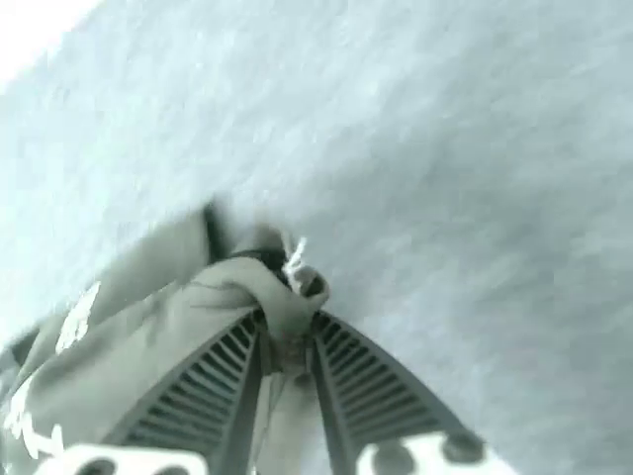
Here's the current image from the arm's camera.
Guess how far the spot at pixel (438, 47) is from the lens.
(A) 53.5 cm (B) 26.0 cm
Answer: B
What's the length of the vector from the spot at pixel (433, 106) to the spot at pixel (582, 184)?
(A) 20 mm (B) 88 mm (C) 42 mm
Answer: B
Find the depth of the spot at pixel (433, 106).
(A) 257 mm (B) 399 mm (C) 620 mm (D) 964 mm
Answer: A
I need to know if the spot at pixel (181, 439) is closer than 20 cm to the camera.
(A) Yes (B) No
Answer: A
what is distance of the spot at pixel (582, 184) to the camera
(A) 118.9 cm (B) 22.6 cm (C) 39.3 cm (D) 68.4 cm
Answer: B
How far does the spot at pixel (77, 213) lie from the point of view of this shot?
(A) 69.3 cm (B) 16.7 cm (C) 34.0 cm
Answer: C
